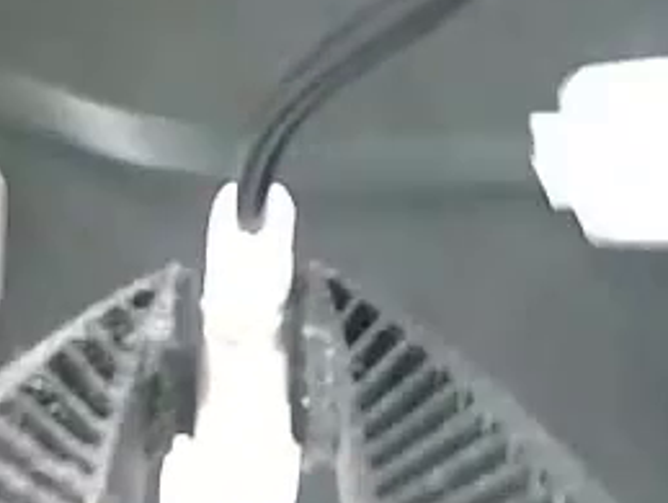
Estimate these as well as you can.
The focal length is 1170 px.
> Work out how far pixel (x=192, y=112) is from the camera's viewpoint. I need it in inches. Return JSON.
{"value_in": 10}
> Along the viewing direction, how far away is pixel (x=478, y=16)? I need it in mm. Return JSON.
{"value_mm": 254}
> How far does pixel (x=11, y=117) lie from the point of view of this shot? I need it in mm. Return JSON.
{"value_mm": 253}
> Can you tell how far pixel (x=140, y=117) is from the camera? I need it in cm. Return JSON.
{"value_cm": 25}
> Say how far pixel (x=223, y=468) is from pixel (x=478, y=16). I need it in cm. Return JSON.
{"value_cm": 15}
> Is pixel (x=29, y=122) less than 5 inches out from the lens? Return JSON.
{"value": false}
